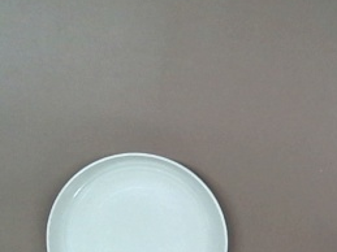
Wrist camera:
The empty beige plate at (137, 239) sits 57 cm from the camera.
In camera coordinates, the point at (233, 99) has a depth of 56 cm.
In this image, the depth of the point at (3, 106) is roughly 59 cm.
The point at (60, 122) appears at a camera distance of 58 cm.
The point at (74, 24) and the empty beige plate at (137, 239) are 24 cm apart.
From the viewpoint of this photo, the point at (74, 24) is 58 cm away.
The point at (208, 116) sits 56 cm from the camera.
